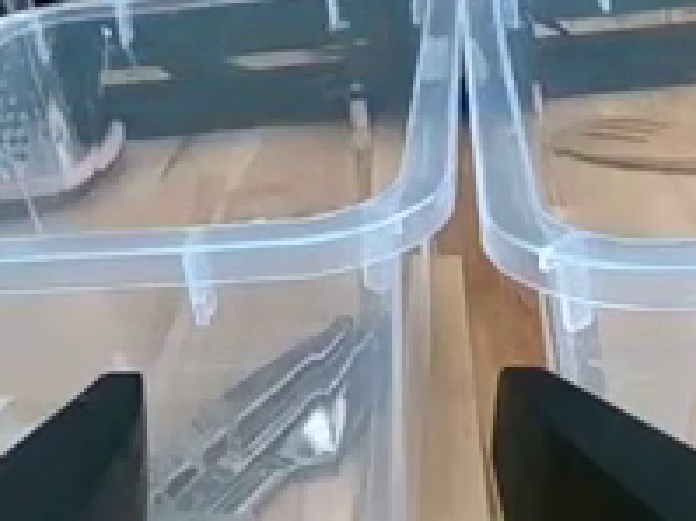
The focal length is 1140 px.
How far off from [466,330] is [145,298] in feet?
0.923

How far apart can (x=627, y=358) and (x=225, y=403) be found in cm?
7.8

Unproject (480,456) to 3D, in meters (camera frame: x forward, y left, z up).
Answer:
(0.403, -0.044, -0.068)

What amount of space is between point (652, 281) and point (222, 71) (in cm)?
27.0

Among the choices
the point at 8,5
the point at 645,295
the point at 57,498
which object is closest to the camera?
the point at 57,498

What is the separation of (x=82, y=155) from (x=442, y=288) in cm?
17.1

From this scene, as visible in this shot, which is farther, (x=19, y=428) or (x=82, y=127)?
(x=82, y=127)

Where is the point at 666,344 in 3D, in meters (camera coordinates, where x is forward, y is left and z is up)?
(0.209, -0.055, -0.015)

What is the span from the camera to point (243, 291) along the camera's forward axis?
0.210 meters

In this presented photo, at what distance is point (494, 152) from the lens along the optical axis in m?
0.247

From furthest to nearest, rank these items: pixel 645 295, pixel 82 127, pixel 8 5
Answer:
1. pixel 8 5
2. pixel 82 127
3. pixel 645 295

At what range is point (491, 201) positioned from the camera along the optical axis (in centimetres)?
22.4

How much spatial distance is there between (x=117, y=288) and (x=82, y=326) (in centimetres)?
1.5

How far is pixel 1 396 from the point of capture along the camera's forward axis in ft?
0.748

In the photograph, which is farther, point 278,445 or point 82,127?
point 82,127

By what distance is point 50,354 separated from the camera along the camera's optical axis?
220 millimetres

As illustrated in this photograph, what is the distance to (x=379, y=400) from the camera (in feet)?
0.757

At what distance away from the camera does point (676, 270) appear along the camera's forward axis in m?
0.200

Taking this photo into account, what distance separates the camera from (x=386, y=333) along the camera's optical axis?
0.722 ft

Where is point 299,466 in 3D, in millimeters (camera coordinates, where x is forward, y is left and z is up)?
(242, 11, -44)

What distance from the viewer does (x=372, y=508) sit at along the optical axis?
251mm

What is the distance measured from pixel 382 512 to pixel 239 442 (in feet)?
0.125

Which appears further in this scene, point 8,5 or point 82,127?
point 8,5
